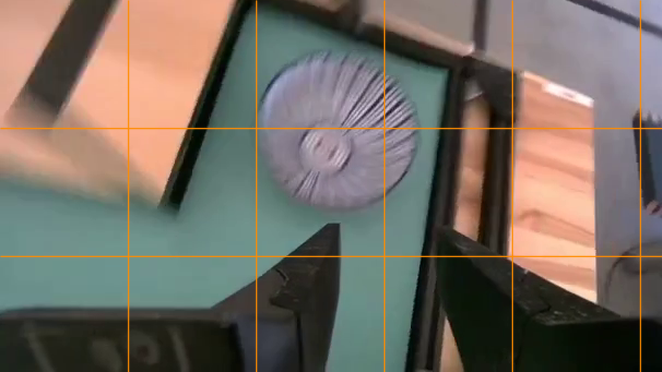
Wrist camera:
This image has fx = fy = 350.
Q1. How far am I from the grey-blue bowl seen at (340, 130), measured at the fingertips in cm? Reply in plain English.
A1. Distance is 23.0 centimetres.

